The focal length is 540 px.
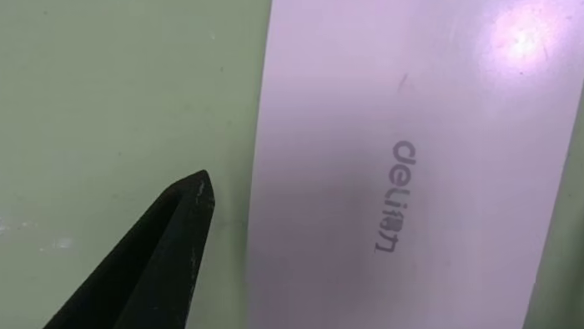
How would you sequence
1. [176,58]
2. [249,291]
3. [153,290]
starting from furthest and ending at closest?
[176,58], [249,291], [153,290]

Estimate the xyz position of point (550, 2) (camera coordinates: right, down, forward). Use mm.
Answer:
(45, -29, 91)

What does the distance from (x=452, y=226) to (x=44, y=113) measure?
11.5cm

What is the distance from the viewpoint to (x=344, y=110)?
10.2 cm

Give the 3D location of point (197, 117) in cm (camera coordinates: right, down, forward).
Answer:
(-2.3, -1.2, 14.5)

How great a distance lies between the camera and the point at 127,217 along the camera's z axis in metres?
0.156

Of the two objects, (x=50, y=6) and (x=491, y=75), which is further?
(x=50, y=6)

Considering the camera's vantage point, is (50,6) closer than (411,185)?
No

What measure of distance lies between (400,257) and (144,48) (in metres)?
0.086

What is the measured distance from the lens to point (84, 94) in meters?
0.153

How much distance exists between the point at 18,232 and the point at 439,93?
131 millimetres

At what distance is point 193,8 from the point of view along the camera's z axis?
14.1cm

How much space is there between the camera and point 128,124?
0.495 ft

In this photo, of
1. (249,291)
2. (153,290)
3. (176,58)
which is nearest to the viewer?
(153,290)

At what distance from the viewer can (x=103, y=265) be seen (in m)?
0.094

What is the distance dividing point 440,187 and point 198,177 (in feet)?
0.170

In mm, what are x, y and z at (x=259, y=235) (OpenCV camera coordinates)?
(-6, 15, 112)

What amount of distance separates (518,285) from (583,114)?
0.151 feet

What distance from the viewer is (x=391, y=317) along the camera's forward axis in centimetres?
10.6

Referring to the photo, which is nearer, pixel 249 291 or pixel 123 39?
pixel 249 291

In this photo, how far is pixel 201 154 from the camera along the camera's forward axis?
146 mm

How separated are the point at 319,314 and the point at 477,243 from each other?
0.036m

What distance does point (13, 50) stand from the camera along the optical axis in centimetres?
15.7
